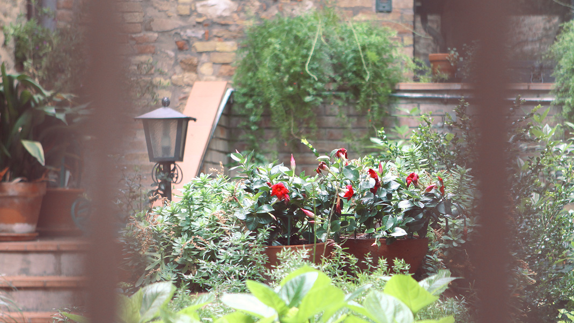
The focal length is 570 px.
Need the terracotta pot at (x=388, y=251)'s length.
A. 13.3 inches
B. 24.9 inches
A
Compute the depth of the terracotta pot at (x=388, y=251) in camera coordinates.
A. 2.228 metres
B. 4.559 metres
A
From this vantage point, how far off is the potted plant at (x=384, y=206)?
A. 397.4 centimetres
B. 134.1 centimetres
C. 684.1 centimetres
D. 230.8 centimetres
D
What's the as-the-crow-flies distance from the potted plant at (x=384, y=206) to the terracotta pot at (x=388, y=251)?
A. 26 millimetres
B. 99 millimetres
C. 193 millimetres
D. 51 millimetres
C
